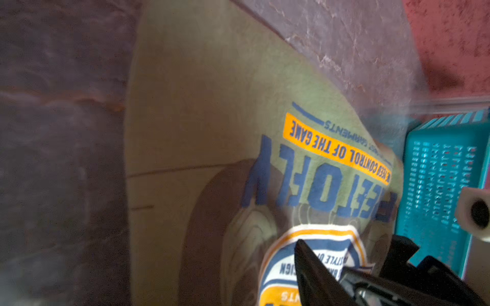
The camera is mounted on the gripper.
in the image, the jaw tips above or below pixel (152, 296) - Above
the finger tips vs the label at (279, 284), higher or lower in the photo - Higher
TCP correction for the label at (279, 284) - Right by 2cm, then down by 3cm
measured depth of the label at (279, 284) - 11cm
